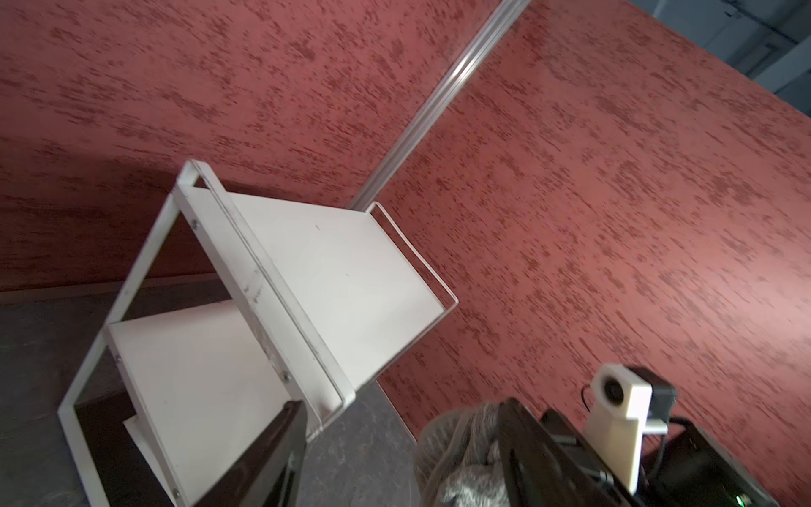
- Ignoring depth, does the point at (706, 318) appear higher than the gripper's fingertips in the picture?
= yes
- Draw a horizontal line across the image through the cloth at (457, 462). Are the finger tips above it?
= yes
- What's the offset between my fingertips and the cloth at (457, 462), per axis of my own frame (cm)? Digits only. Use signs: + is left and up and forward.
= -4.4, -15.5, 6.9
